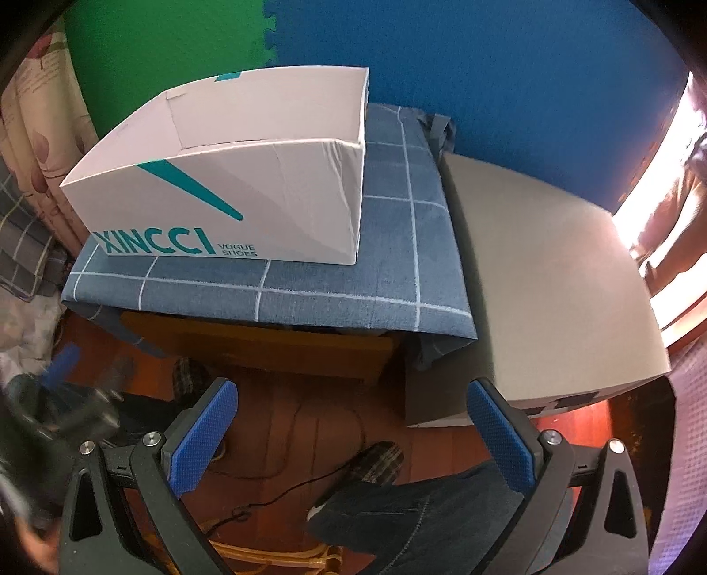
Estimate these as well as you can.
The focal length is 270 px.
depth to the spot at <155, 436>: 6.1 centimetres
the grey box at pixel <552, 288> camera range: 27.6 centimetres
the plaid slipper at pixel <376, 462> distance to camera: 51.7 centimetres
